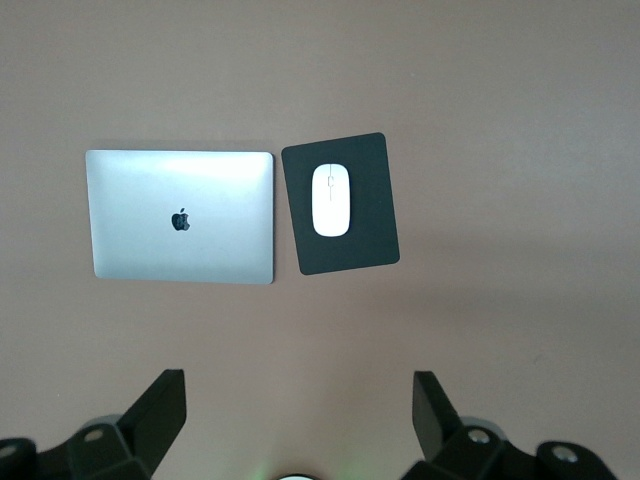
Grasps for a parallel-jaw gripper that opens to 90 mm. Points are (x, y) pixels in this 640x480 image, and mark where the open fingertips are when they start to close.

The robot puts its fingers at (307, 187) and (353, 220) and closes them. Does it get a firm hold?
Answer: Yes

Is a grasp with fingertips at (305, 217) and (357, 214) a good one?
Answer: Yes

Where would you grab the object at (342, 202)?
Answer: [[307, 199], [355, 199]]

